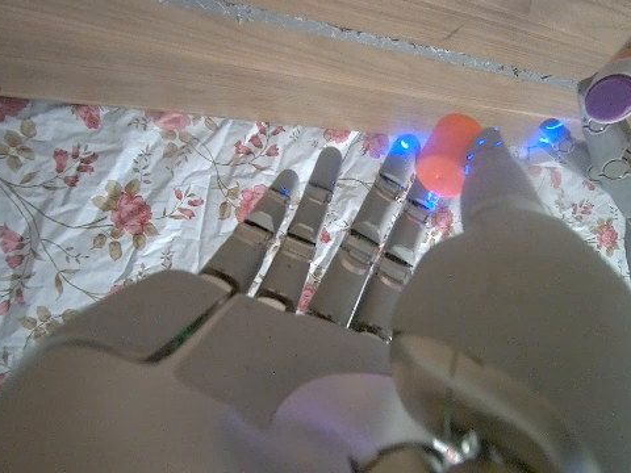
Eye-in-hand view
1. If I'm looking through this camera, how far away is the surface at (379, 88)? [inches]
16.5
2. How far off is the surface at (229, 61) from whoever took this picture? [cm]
35.3
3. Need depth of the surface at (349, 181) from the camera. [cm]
58.4
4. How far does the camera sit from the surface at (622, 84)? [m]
0.140
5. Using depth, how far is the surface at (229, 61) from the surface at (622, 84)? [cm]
35.0
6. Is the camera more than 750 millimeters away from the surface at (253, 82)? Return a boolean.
false
